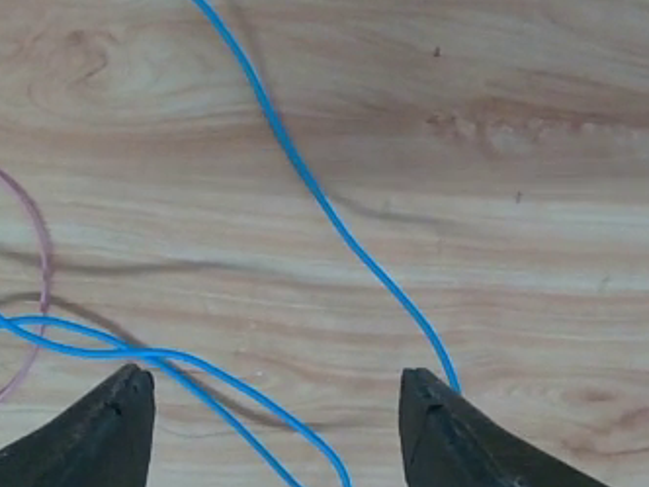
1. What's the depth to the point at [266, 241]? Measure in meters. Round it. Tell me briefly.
0.20 m or so.
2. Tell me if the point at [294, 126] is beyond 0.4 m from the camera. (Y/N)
N
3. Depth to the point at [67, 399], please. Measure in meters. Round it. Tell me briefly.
Estimated at 0.19 m.
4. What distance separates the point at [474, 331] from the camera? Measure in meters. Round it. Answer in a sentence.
I'd say 0.20 m.
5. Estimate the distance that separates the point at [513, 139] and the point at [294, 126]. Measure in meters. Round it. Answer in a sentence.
The distance is about 0.06 m.
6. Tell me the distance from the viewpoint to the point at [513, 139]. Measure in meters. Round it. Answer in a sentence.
That's 0.20 m.
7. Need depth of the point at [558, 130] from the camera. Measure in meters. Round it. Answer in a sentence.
The point at [558, 130] sits about 0.20 m away.
